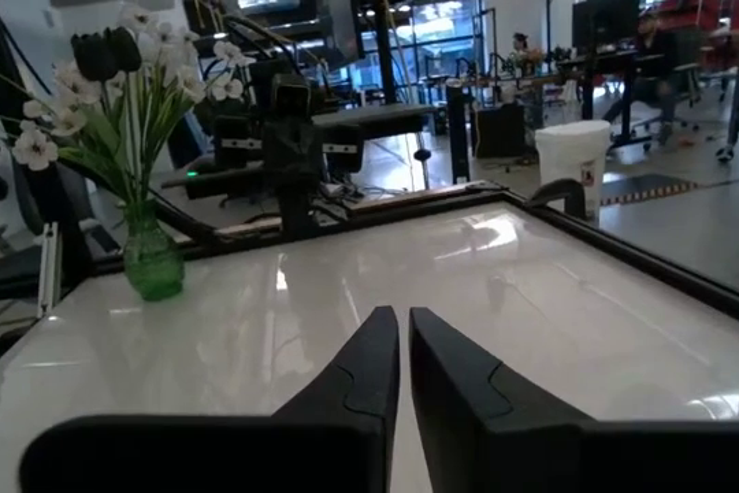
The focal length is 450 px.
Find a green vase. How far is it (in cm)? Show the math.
Pixel: (153, 259)
Opposite edges: (127, 205), (167, 297)
Size in the image = √((167 - 127)² + (297 - 205)²) = 100 px
Real size ≈ 13.4 cm
Depth = focal length × real size / size in the image = 450 × 13.4 / 100 = 60.3 cm
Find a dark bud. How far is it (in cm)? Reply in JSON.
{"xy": [119, 39], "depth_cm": 47.1}
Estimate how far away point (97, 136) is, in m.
0.482
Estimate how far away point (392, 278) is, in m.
0.560
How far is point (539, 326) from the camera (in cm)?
41.2
